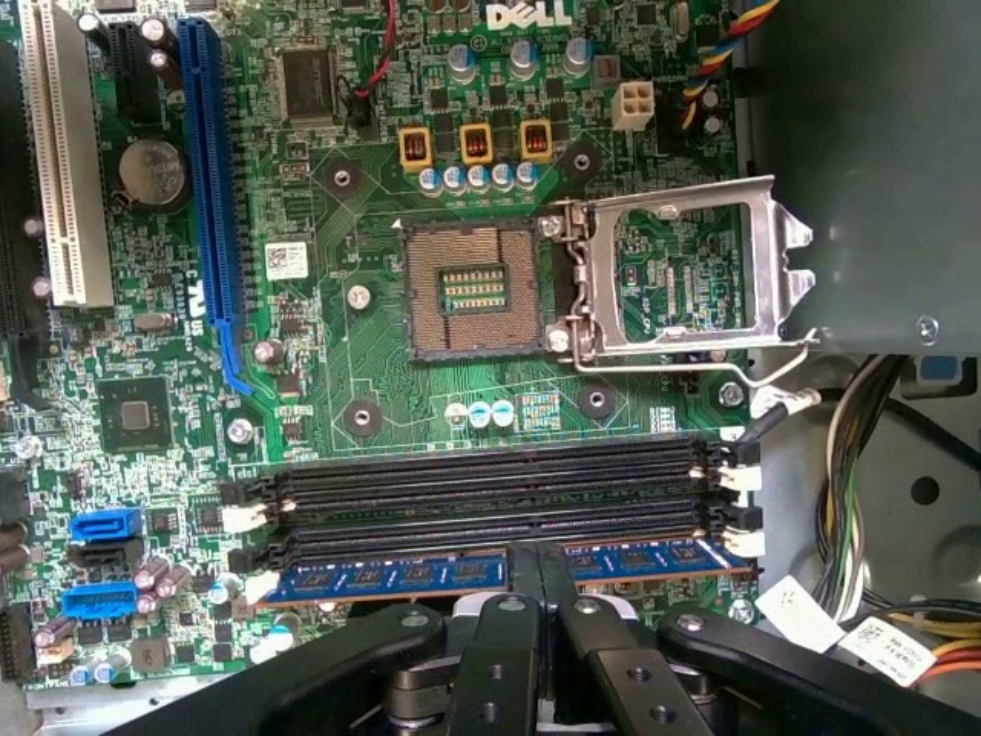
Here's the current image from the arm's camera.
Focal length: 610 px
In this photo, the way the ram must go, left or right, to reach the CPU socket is left.
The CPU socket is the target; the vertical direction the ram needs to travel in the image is up.
